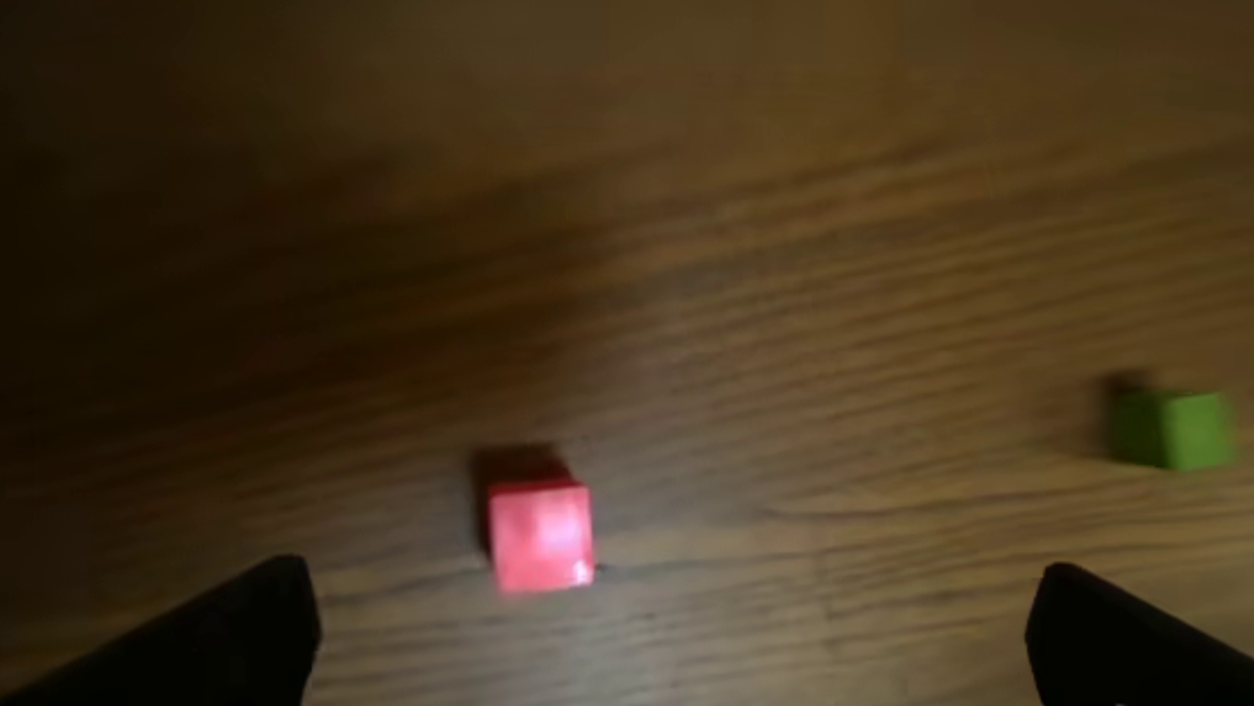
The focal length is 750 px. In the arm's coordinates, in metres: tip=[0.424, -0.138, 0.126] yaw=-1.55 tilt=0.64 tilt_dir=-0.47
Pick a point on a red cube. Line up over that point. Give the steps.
Red cube: pixel (537, 510)
Spot straight below the gripper: (554, 498)
Error right in the image ≈ -0.004 m
Error up in the image ≈ -0.003 m
Image right, in the arm's axes = (cos(yaw), sin(yaw)) = (cos(-1.55), sin(-1.55)) = (0.021, -1.000)
Image up, in the arm's axes = (-sin(yaw), cos(yaw)) = (1.000, 0.021)
Move = error right · image right + error up · image up = -0.004 · (0.021, -1.000) + (-0.003) · (1.000, 0.021) = (-0.003, 0.004) m
Target = tip + move = (0.424, -0.138) + (-0.003, 0.004) = (0.421, -0.134) m
Length of the move = √((-0.003)² + 0.004²) = 0.005 m
Already lined up (within 0.02 m)? 0.005 < 0.02, so yes
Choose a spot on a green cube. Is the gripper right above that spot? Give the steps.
Green cube: pixel (1170, 425)
Spot straight below the gripper: (554, 498)
Error right in the image ≈ 0.219 m
Error up in the image ≈ 0.021 m
Image right, in the arm's axes = (cos(yaw), sin(yaw)) = (cos(-1.55), sin(-1.55)) = (0.021, -1.000)
Image up, in the arm's axes = (-sin(yaw), cos(yaw)) = (1.000, 0.021)
Move = error right · image right + error up · image up = 0.219 · (0.021, -1.000) + 0.021 · (1.000, 0.021) = (0.026, -0.219) m
Target = tip + move = (0.424, -0.138) + (0.026, -0.219) = (0.450, -0.357) m
Length of the move = √(0.026² + (-0.219)²) = 0.221 m
Lined up (within 0.02 m)? 0.221 ≥ 0.02, so no
